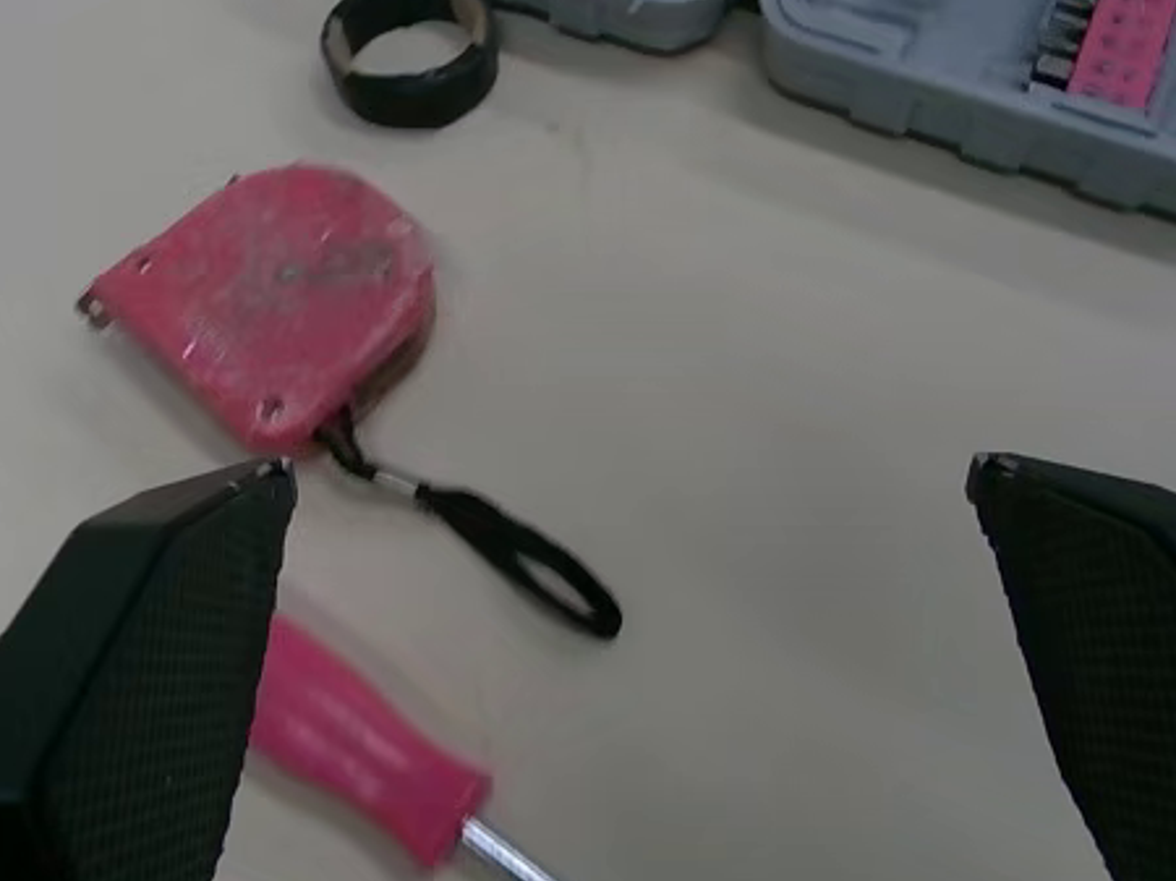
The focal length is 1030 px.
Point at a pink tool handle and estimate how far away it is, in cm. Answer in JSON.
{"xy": [325, 725], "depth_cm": 16.2}
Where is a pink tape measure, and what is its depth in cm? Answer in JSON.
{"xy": [283, 301], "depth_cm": 20.6}
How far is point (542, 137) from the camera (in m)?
0.24
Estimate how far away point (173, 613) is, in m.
0.07
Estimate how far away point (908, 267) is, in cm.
21.1
